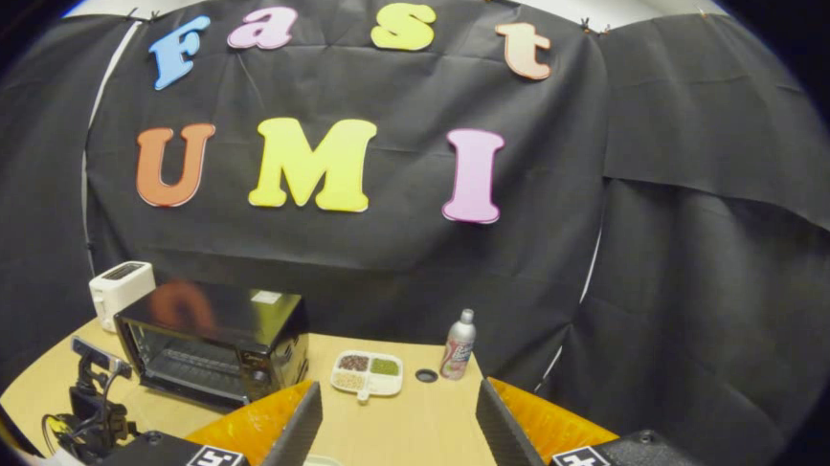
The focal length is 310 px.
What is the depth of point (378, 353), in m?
0.714
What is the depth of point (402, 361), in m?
0.716
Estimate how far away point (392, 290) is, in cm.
85.3
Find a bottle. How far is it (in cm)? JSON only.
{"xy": [459, 343], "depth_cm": 63.0}
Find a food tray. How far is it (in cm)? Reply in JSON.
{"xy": [352, 377], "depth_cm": 61.6}
